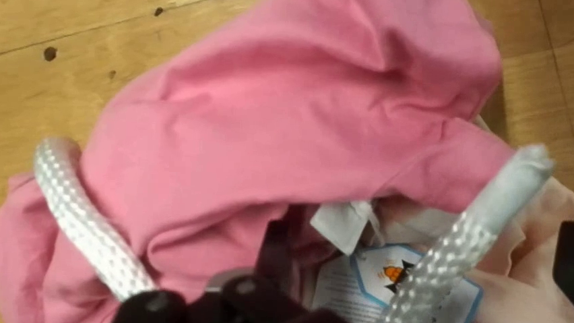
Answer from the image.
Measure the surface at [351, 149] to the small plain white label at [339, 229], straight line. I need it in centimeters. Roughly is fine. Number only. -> 3
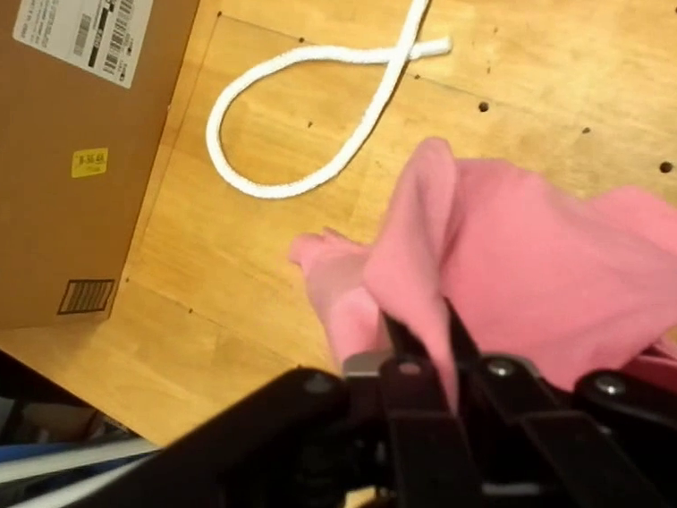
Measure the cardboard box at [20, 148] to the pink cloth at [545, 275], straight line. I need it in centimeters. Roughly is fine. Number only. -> 47
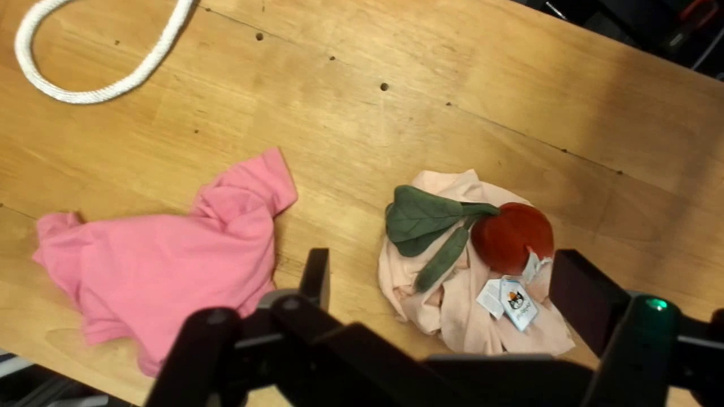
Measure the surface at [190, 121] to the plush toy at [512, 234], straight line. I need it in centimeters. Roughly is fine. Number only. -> 38
